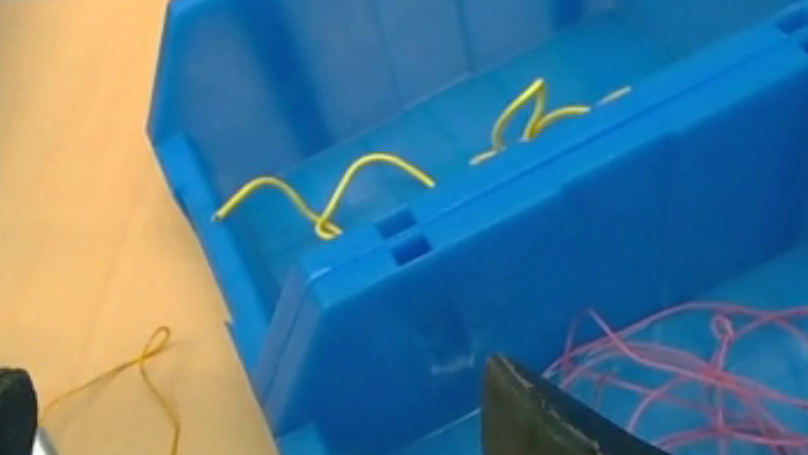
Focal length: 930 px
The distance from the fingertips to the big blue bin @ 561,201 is 15cm.
